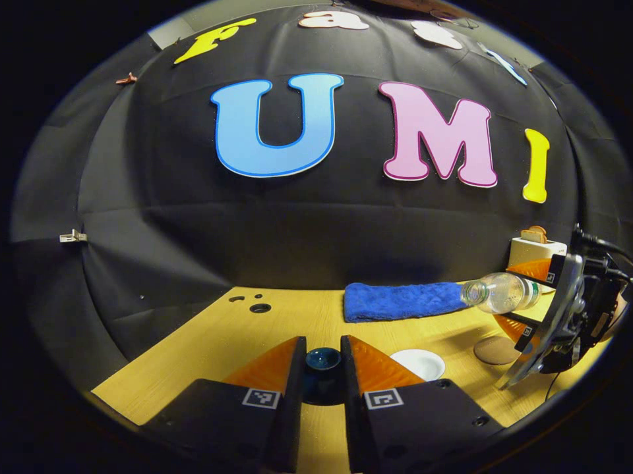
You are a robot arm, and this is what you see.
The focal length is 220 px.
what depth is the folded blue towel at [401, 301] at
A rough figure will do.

45 centimeters

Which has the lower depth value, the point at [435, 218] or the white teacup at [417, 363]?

the white teacup at [417, 363]

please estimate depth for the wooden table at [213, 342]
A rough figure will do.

31 centimeters

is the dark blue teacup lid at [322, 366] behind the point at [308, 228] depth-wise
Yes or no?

no

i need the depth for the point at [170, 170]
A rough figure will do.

44 centimeters

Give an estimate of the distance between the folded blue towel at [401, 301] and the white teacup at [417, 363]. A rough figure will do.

25 centimeters

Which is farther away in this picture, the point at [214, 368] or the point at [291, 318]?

the point at [291, 318]

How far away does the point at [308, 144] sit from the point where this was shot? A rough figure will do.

42 centimeters

